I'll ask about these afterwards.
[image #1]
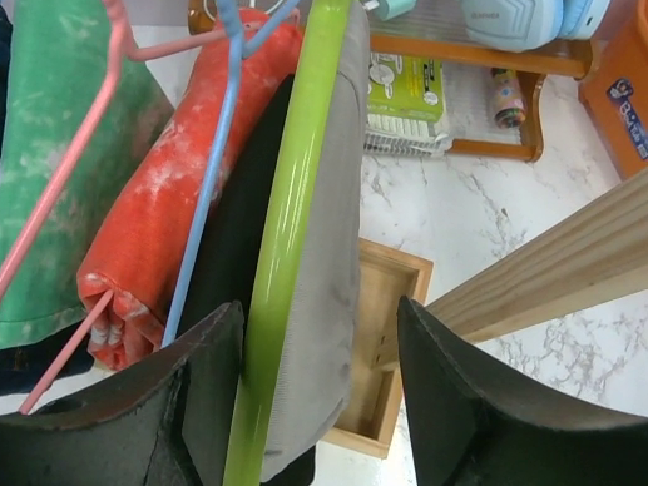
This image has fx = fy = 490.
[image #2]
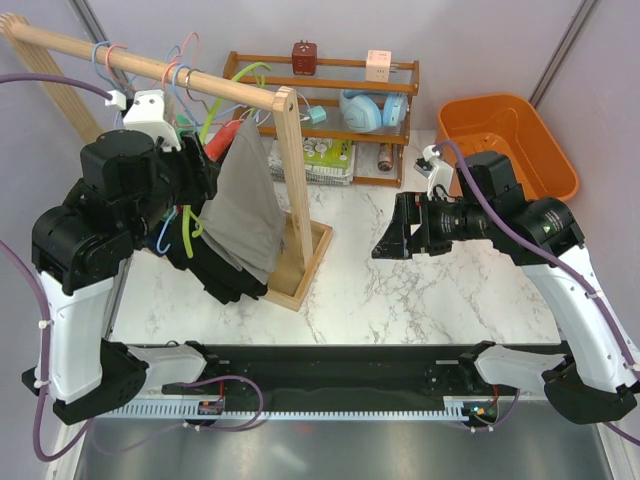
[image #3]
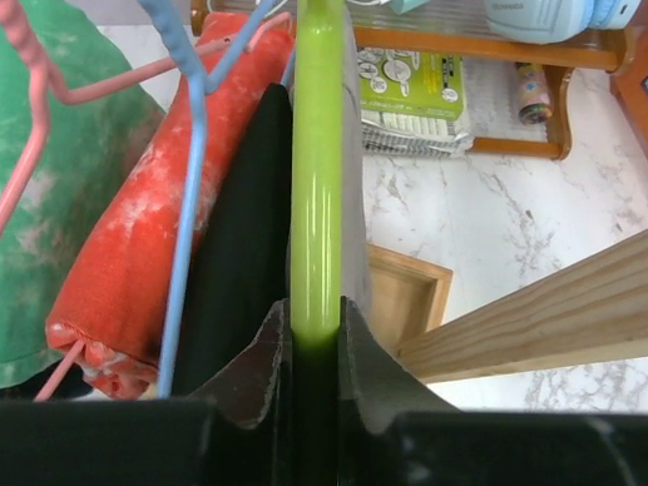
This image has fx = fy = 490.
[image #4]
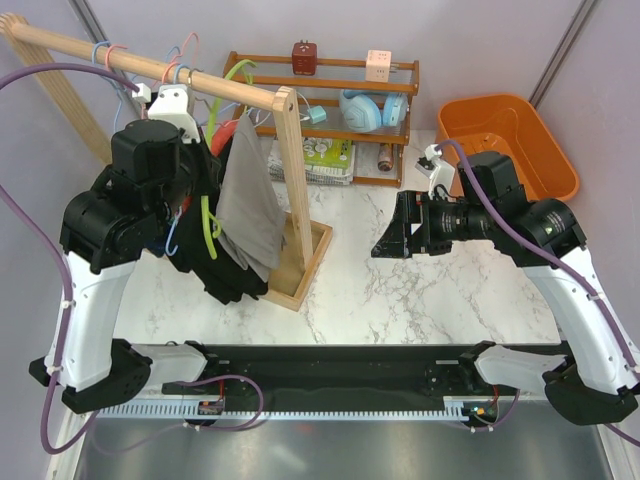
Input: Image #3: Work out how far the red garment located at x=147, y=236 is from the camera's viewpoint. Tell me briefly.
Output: The red garment located at x=147, y=236 sits about 22.8 cm away.
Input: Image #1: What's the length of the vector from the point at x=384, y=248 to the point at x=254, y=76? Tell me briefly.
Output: roughly 33.9 cm
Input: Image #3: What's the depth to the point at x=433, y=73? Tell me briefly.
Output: Estimated at 64.8 cm.
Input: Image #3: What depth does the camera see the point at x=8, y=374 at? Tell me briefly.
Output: 26.6 cm from the camera.
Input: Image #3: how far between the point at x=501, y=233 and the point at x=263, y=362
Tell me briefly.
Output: I get 60.9 cm.
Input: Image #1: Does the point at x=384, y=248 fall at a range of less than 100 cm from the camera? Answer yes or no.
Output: Yes
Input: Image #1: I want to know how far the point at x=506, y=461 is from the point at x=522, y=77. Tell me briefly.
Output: Estimated: 77.2 cm.
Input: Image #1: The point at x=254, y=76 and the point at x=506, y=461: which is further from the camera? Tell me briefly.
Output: The point at x=254, y=76 is more distant.
